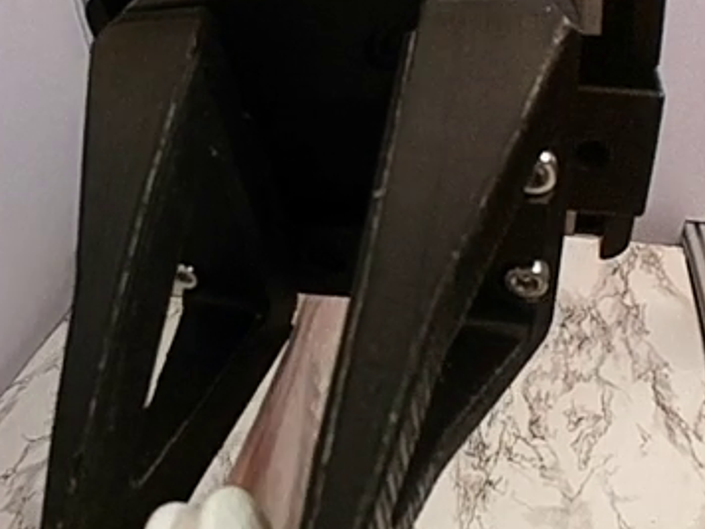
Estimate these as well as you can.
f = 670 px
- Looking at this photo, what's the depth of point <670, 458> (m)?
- 0.498 m
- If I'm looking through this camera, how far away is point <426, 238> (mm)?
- 71 mm
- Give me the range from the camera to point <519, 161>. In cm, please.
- 7.5 cm
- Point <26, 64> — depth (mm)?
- 684 mm
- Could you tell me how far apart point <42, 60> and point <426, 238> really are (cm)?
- 77.9 cm
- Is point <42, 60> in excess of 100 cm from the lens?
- No
